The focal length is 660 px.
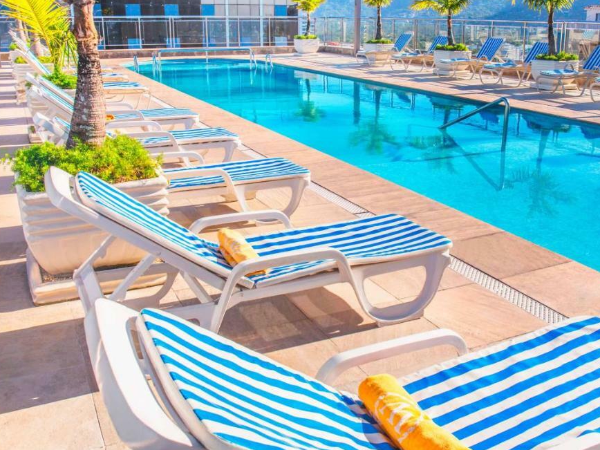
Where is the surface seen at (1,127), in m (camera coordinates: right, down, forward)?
(-3.83, -1.26, 8.64)

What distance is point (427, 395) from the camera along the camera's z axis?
6.50 ft

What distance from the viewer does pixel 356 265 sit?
3.06m

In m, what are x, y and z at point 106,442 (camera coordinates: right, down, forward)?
(-0.69, 0.78, 2.40)

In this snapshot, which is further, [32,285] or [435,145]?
[435,145]

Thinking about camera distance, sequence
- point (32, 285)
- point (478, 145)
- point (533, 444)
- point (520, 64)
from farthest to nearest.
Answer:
point (520, 64)
point (478, 145)
point (32, 285)
point (533, 444)

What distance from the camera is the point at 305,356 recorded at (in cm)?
300

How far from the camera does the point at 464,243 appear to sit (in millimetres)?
4406

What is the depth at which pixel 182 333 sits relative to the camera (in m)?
1.85

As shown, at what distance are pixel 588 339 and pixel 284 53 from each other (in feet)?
72.6

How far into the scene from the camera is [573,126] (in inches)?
385

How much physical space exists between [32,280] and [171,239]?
1041 millimetres

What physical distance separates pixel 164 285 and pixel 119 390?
7.28ft

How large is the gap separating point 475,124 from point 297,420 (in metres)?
9.28

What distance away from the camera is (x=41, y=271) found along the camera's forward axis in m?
3.74

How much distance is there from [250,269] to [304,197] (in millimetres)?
2724

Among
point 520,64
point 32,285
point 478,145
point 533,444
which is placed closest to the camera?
point 533,444

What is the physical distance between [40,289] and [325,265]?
1.51m

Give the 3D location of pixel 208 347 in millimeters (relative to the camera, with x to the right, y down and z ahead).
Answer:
(-256, 343, 1866)

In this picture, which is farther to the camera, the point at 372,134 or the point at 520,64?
the point at 520,64

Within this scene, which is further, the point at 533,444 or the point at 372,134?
the point at 372,134

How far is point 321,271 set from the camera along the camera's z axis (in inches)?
121

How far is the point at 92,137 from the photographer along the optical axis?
4186 mm
